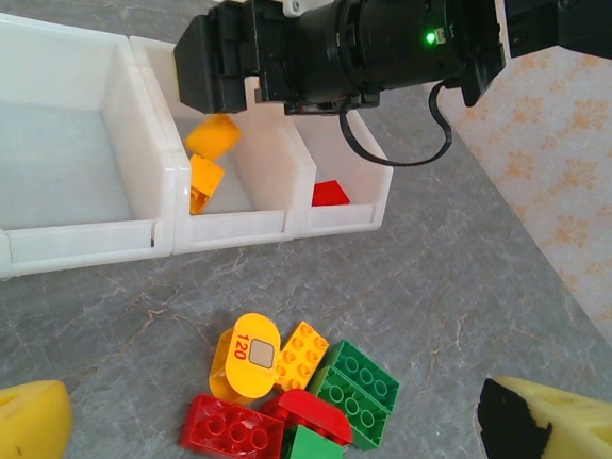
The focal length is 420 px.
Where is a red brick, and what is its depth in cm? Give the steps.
Position in the image: (234, 429)
Endpoints: (186, 418), (281, 448)
Span in the image = √((281 − 186)² + (448 − 418)²) = 100 px
Real span ≈ 6.6 cm
Distance from the camera = focal length × real span ÷ span in the image = 420 × 6.6 ÷ 100 = 27.7 cm
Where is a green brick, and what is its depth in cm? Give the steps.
Position in the image: (362, 393)
Endpoints: (316, 373), (381, 439)
Span in the image = √((381 − 316)² + (439 − 373)²) = 93 px
Real span ≈ 7.0 cm
Distance from the camera = focal length × real span ÷ span in the image = 420 × 7.0 ÷ 93 = 31.6 cm
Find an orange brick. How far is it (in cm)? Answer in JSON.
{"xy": [303, 356], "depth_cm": 34.4}
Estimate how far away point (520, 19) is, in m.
0.177
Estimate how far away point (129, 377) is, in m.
0.281
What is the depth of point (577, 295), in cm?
68.8
